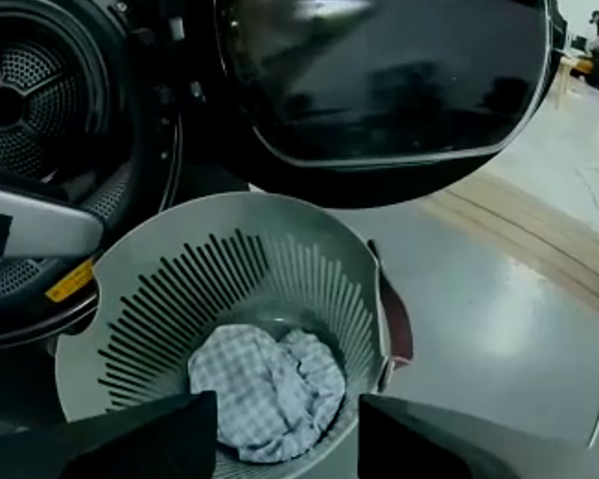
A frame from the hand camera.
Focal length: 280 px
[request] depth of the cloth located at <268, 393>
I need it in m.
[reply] I'd estimate 0.395 meters.
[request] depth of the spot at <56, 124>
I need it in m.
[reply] I'd estimate 0.522 meters.
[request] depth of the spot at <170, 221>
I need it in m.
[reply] I'd estimate 0.357 meters.
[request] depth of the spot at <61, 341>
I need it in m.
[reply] I'd estimate 0.233 meters.
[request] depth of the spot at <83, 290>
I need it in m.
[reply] I'd estimate 0.324 meters.
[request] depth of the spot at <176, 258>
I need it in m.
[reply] I'd estimate 0.393 meters.
